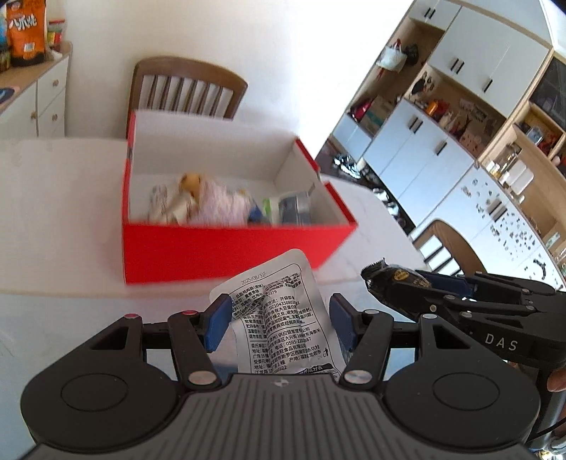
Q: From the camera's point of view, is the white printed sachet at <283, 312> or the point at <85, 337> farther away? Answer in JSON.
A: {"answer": "point at <85, 337>"}
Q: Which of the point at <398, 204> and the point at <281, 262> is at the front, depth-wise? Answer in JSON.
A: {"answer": "point at <281, 262>"}
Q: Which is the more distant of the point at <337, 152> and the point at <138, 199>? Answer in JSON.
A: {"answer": "point at <337, 152>"}
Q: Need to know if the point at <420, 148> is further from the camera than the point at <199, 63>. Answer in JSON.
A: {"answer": true}
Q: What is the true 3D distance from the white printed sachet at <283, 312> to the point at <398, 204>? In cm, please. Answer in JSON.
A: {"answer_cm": 248.6}
